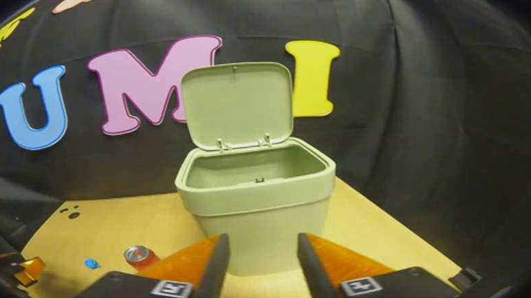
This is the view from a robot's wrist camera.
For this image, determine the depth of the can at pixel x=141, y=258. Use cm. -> The camera sees the can at pixel x=141, y=258 at a depth of 31.2 centimeters.
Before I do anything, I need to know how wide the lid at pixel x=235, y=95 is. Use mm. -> The lid at pixel x=235, y=95 is approximately 212 millimeters in width.
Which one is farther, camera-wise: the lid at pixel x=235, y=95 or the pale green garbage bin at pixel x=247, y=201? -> Of the lid at pixel x=235, y=95 and the pale green garbage bin at pixel x=247, y=201, the one farther from the camera is the lid.
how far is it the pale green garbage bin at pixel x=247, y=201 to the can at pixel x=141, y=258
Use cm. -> Straight-line distance, the pale green garbage bin at pixel x=247, y=201 to the can at pixel x=141, y=258: 25.9 centimeters.
